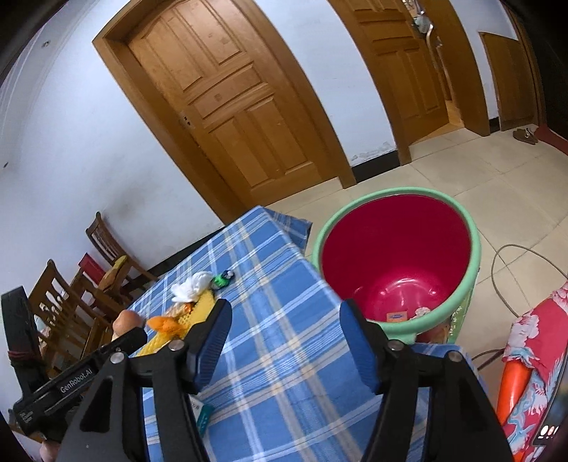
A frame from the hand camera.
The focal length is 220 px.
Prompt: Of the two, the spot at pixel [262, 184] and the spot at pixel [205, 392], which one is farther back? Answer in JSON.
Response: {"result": "spot at pixel [262, 184]"}

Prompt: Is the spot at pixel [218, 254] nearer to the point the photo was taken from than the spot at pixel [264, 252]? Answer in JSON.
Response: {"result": false}

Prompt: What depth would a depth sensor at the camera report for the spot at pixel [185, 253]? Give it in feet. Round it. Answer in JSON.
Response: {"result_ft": 6}

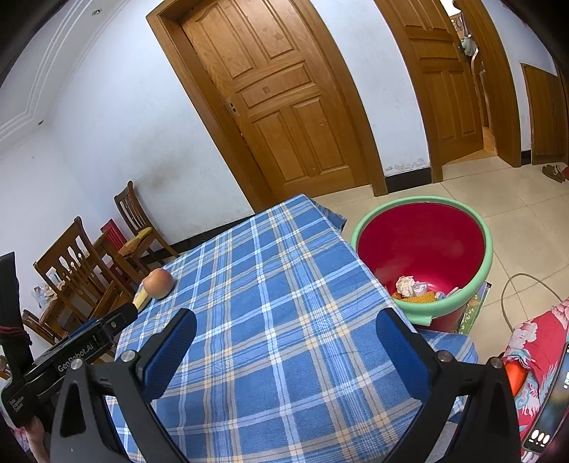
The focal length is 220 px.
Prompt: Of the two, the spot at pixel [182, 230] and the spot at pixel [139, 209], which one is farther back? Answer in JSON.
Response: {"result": "spot at pixel [182, 230]"}

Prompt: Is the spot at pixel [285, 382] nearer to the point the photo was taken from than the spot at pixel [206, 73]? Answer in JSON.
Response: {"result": true}

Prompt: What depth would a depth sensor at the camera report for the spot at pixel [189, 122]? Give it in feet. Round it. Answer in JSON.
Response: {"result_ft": 4}

